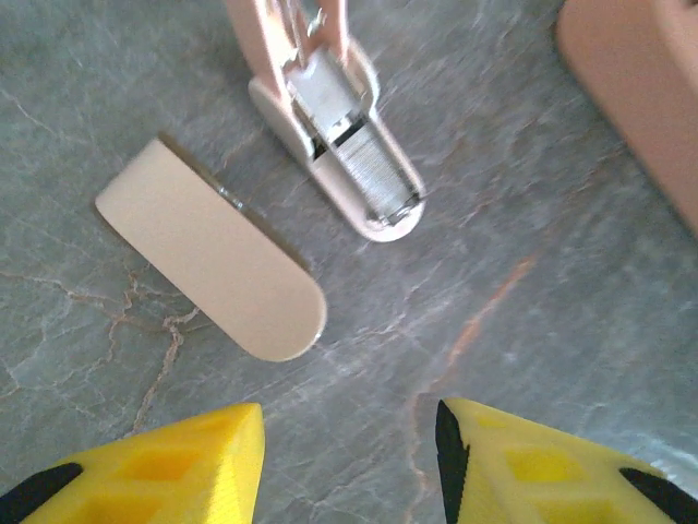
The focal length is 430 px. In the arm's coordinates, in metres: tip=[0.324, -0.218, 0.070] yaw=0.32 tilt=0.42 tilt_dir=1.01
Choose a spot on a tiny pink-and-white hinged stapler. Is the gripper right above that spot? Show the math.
Tiny pink-and-white hinged stapler: pixel (313, 86)
Where the gripper would land: (294, 334)
Offset right in the image ≈ 0.004 m
Offset up in the image ≈ 0.077 m
Image right, in the arm's axes = (cos(yaw), sin(yaw)) = (cos(0.32), sin(0.32)) = (0.949, 0.315)
Image up, in the arm's axes = (-sin(yaw), cos(yaw)) = (-0.315, 0.949)
Move = offset right × image right + offset up × image up = 0.004 × (0.949, 0.315) + 0.077 × (-0.315, 0.949) = (-0.020, 0.074) m
Target = tip + move = (0.324, -0.218) + (-0.020, 0.074) = (0.304, -0.144) m
Length of the move = √((-0.020)² + 0.074²) = 0.077 m
Lined up (within 0.02 m)? 0.077 ≥ 0.02, so no
